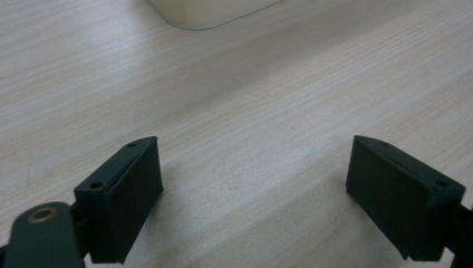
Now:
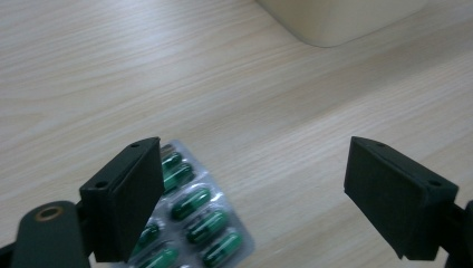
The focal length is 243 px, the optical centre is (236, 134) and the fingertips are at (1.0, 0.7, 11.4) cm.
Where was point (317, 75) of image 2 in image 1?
[178, 67]
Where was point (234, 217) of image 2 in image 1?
out of view
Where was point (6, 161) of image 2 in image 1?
out of view
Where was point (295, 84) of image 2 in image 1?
[145, 81]
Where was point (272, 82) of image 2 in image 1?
[115, 79]
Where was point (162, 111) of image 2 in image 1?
out of view
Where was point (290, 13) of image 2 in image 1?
out of view
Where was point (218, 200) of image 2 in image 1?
out of view
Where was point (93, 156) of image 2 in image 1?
out of view
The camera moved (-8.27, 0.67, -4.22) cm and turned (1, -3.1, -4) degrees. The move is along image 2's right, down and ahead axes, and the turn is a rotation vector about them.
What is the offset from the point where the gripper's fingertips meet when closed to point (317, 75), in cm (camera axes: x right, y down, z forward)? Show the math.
In image 1: (178, 67)
Lens distortion: small
Without the rotation = (178, 67) rotated by (-1, 3.1, 4) degrees = (197, 69)
Disparity in x = 197 − 317 = -120 px
Pixels from centre = 197 − 236 = -39 px
Depth = (focal length × move right − pixels from centre × move ahead) ÷ disparity = (243 × (-8.27) − (-39) × (-4.22)) ÷ (-120) = (-2009.61 − 164.58) ÷ (-120) = -2174.19 ÷ (-120) = 18.1 cm
Right of the camera = (x − centre x) × depth ÷ focal length = (317 − 236) × 18.1 ÷ 243 = 6.0 cm
Down from the camera = (y − centre y) × depth ÷ focal length = (75 − 134) × 18.1 ÷ 243 = -4.4 cm
From the fingertips = (right, down, depth) − fingertips = (6.0, -4.4, 18.1) − (1.0, 0.7, 11.4) = (5.0, -5.1, 6.7) cm
Is that point where the fingertips would close? no
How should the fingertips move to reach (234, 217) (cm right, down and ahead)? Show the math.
In image 1: out of view, so can't triangulate
Estimated depth ≈ 12.6 cm
Right of the camera = (x − centre x) × depth ÷ focal length = (234 − 236) × 12.6 ÷ 243 = -0.1 cm
Down from the camera = (y − centre y) × depth ÷ focal length = (217 − 134) × 12.6 ÷ 243 = 4.3 cm
From the fingertips = (right, down, depth) − fingertips = (-0.1, 4.3, 12.6) − (1.0, 0.7, 11.4) = (-1.1, 3.6, 1.2) cm
Is that point where the fingertips would close? no
